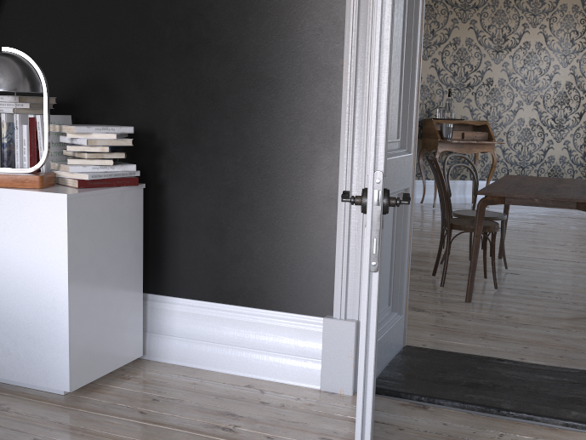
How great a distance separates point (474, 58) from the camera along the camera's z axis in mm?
10736

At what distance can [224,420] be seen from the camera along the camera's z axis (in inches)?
120

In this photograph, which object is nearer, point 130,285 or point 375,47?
point 375,47

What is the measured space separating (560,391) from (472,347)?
2.48 ft

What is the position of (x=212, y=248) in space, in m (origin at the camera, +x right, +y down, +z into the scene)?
(-0.38, 0.14, 3.59)

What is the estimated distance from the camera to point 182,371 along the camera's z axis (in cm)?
360

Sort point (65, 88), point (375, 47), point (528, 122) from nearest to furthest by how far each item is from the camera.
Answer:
1. point (375, 47)
2. point (65, 88)
3. point (528, 122)

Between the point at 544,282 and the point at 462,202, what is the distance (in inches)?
206

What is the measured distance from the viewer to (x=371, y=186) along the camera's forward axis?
2179 mm

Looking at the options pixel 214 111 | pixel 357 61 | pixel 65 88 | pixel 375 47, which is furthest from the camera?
pixel 65 88

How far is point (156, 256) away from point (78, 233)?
0.62 metres

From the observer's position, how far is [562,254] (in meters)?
7.03

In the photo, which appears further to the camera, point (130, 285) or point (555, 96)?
point (555, 96)

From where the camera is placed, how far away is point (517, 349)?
4.11 m

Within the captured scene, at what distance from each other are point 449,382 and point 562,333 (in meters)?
1.30

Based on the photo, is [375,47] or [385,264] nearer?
[375,47]

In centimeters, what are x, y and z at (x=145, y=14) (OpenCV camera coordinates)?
(-70, -97, 358)

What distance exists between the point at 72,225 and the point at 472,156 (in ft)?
28.4

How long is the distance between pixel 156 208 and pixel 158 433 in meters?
1.18

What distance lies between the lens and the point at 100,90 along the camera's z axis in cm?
372

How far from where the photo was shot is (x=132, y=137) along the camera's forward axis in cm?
368

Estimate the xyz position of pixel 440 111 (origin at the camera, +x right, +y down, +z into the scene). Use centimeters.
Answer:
(205, -149, 1041)

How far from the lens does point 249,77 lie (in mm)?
3413
